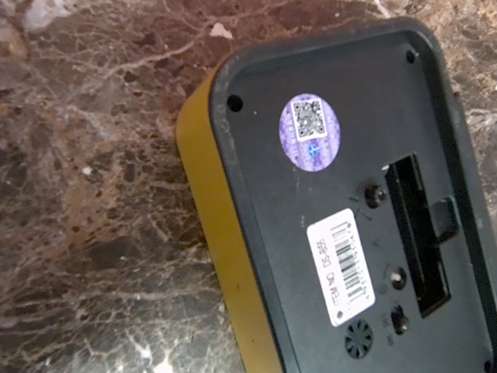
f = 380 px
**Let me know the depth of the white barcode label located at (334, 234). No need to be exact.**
Approx. 13 cm.

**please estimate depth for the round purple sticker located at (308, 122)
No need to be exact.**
Approx. 12 cm.

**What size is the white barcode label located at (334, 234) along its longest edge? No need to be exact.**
Approx. 3 cm.

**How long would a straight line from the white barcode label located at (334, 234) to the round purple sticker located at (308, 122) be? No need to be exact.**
Approx. 4 cm.

